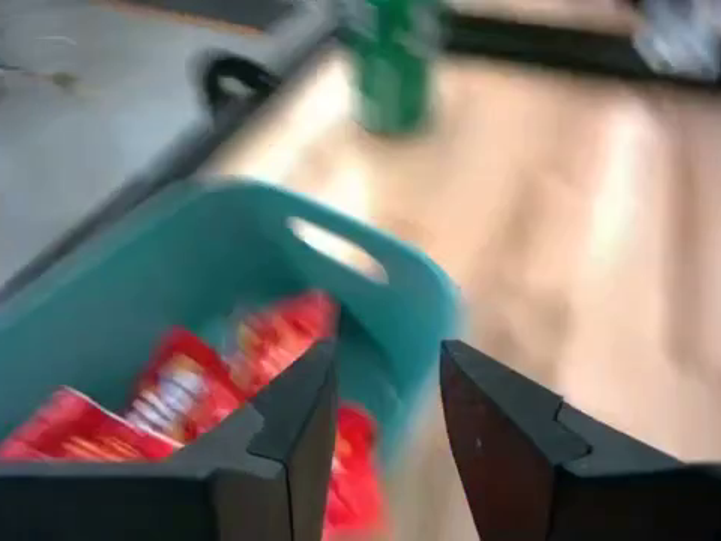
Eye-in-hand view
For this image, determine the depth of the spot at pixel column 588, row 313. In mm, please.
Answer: 269 mm
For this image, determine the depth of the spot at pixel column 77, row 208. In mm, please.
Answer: 1683 mm
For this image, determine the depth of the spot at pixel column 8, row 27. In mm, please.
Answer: 2719 mm
